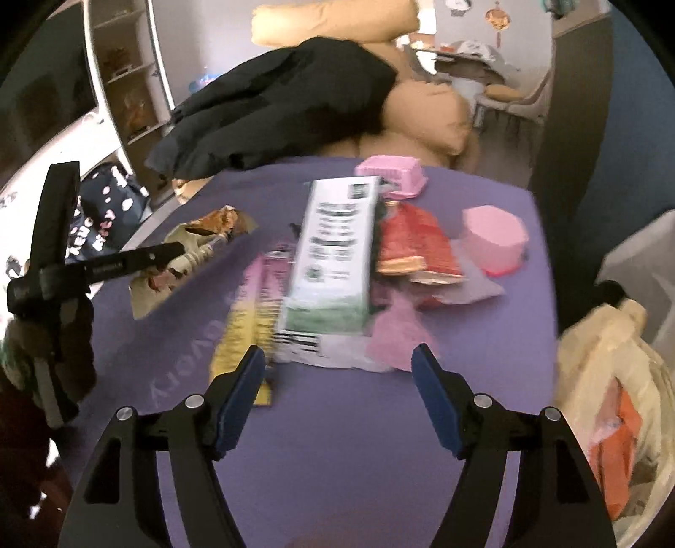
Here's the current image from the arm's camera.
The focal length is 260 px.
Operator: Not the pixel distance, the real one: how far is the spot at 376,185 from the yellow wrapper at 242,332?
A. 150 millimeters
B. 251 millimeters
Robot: A
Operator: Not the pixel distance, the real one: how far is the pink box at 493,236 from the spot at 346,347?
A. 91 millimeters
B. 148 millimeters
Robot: B
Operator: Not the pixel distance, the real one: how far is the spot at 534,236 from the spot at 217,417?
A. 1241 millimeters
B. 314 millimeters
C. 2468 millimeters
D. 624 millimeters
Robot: B
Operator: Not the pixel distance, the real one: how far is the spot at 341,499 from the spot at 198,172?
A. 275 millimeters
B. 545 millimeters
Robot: B
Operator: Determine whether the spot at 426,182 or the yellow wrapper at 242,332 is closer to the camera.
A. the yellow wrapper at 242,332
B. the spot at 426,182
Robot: A
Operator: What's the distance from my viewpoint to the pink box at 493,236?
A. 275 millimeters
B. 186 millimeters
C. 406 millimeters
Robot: B
